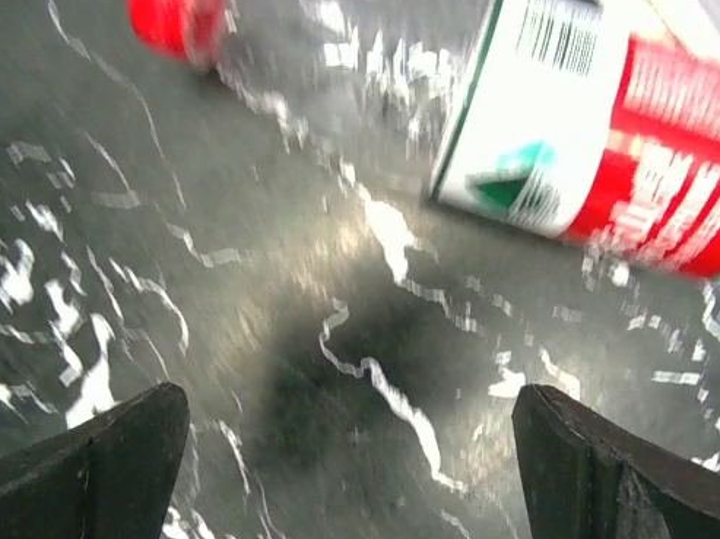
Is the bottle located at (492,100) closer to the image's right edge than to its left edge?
yes

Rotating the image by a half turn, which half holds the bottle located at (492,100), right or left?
left

